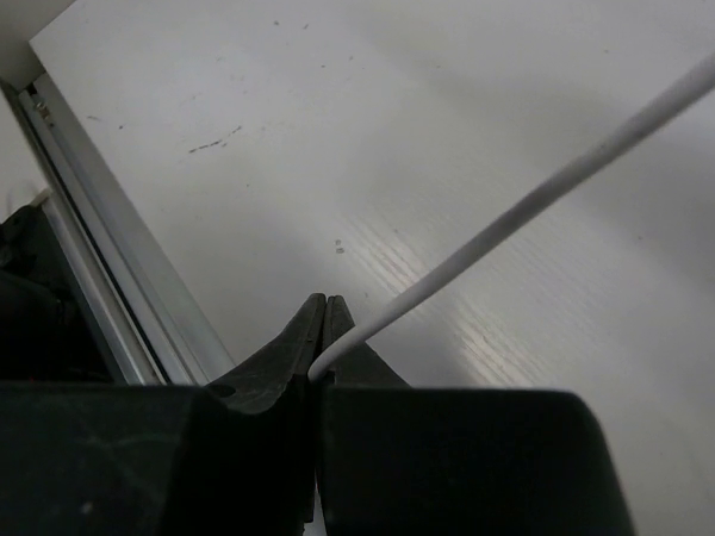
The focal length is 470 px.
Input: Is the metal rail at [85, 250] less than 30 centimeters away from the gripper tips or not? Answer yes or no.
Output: yes
